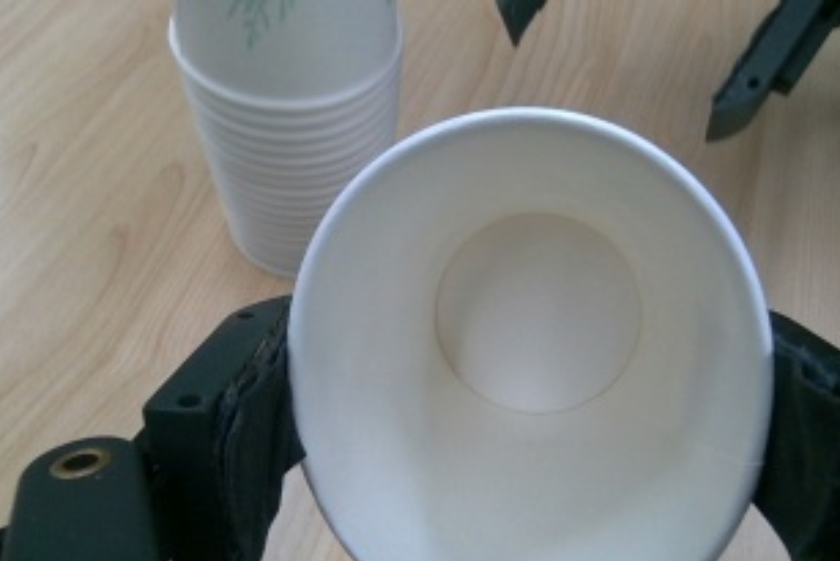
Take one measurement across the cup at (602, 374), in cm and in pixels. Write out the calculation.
True size ≈ 6.8 cm
Edge pixels: (291, 374), (770, 374)
Size in pixels = 770 - 291 = 479 px
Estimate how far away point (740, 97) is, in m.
0.158
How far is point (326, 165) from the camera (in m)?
0.198
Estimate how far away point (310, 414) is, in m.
0.090
